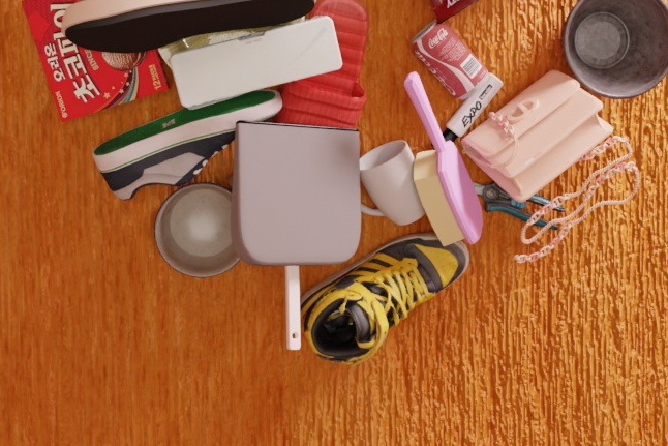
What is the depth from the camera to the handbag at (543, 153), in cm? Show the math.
Edges: (515, 258), (639, 177)
True size across the view ~ 18.9 cm
Apparent size = sqrt((639 - 515)**2 + (258 - 177)**2) = 148 px
Focal length ~ 950 px
Depth = focal length * true size / apparent size = 950 * 18.9 / 148 = 121.3 cm
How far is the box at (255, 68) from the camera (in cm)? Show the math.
Edges: (174, 83), (337, 40)
True size across the view ~ 19.9 cm
Apparent size = sqrt((337 - 174)**2 + (83 - 40)**2) = 169 px
Depth = focal length * true size / apparent size = 950 * 19.9 / 169 = 111.9 cm
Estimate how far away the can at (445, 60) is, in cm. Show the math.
Edges: (422, 29), (474, 87)
True size across the view ~ 9.8 cm
Apparent size = sqrt((474 - 422)**2 + (87 - 29)**2) = 78 px
Depth = focal length * true size / apparent size = 950 * 9.8 / 78 = 119.4 cm
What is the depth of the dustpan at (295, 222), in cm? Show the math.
Edges: (295, 125), (295, 349)
True size across the view ~ 26.0 cm
Apparent size = 349 - 125 = 224 px
Depth = focal length * true size / apparent size = 950 * 26.0 / 224 = 110.3 cm
